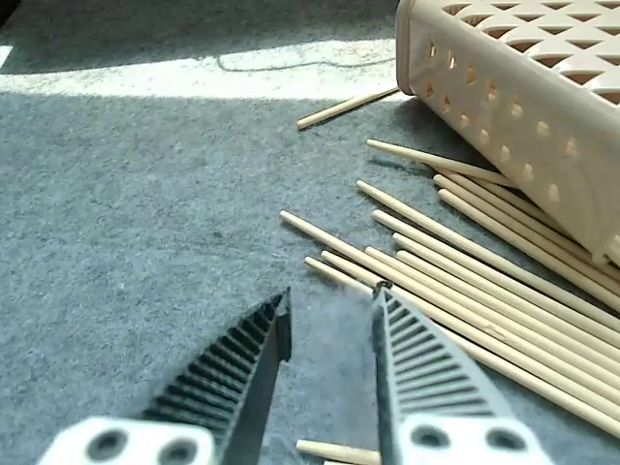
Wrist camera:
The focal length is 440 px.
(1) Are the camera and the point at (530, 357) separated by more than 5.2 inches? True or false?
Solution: True.
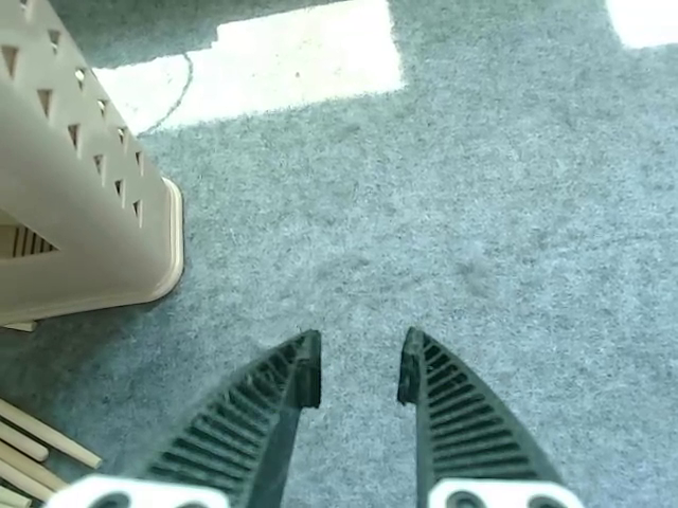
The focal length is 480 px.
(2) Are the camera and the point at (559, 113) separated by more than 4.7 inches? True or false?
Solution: True.
